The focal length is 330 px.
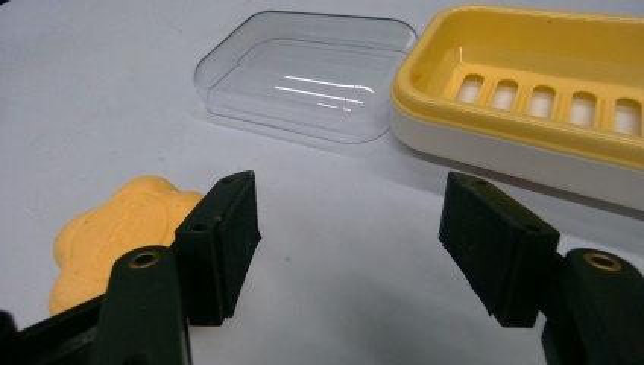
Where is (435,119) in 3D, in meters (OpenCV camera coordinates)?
(0.048, -0.026, 0.138)

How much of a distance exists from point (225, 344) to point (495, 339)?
0.10 meters

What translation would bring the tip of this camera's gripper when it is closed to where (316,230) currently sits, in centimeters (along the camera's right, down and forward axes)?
(-1.1, 1.5, 3.5)

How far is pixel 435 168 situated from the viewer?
0.523 feet

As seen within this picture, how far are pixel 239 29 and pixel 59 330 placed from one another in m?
0.27

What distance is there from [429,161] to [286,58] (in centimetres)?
13.8

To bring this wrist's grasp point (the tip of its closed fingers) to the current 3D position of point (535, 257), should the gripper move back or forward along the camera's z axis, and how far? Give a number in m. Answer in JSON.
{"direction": "back", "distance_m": 0.045}

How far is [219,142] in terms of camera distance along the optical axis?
194mm

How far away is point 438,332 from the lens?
0.12 m

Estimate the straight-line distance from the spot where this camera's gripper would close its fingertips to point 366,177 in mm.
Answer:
52

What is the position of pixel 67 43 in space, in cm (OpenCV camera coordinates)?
(-25.2, -13.8, 32.5)

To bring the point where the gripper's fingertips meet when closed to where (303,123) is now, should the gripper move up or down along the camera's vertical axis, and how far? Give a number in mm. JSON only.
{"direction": "up", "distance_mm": 41}

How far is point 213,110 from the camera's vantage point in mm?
215

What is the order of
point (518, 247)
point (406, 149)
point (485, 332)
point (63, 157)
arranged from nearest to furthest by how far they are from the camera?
1. point (518, 247)
2. point (485, 332)
3. point (406, 149)
4. point (63, 157)

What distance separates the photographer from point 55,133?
0.23 meters

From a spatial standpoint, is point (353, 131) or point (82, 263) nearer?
point (82, 263)

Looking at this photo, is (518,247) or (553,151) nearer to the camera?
(518,247)

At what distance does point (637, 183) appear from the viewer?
114mm

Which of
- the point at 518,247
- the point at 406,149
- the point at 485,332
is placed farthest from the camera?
the point at 406,149

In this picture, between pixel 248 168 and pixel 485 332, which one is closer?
pixel 485 332

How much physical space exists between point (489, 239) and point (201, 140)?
169 mm

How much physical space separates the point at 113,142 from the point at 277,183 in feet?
0.40

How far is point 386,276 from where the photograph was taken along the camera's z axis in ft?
0.43

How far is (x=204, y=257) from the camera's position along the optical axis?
6.8 centimetres

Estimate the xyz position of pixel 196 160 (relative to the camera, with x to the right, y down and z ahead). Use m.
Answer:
(-0.071, -0.012, 0.187)

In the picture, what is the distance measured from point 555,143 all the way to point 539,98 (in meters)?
0.06

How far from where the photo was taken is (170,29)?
0.997 ft
